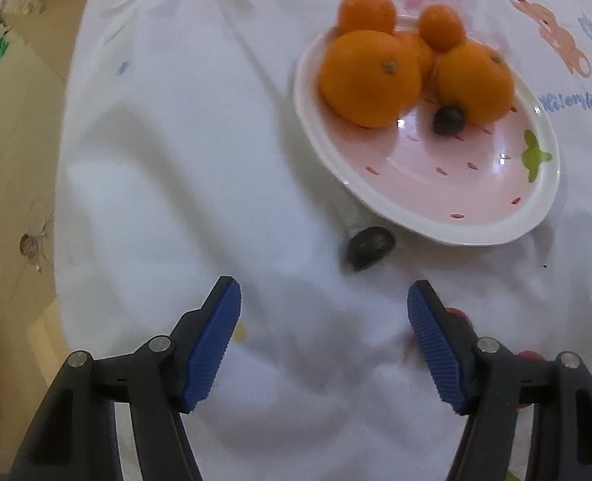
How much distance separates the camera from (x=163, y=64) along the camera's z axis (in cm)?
16.3

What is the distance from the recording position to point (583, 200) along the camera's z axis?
0.496 ft

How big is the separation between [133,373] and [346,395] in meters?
0.110

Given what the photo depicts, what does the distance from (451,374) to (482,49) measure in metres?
0.202

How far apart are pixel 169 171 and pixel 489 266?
0.629ft

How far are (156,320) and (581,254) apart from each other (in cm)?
26.5

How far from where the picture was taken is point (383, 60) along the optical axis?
139 millimetres

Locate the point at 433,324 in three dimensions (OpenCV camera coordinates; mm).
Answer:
(43, 28, 89)

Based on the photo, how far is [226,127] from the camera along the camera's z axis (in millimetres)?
166

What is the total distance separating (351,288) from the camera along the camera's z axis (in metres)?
0.154

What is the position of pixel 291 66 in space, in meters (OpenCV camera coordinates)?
(-0.005, -0.117, 0.183)

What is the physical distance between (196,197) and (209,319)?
7.4cm

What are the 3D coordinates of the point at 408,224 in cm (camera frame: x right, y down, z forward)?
(5.4, -0.7, 14.0)

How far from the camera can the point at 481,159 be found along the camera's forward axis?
0.182 m

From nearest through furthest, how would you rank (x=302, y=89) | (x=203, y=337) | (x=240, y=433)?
(x=203, y=337) → (x=240, y=433) → (x=302, y=89)

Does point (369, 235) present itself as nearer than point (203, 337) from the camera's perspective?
No

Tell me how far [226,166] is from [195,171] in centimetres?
1.8

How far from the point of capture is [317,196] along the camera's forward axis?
0.539 feet

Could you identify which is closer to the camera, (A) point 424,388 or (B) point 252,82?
(A) point 424,388

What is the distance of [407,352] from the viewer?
0.148 meters

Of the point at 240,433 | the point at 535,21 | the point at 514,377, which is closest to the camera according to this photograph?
the point at 514,377

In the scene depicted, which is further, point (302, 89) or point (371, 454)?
point (302, 89)

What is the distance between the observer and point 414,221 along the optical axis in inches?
5.64
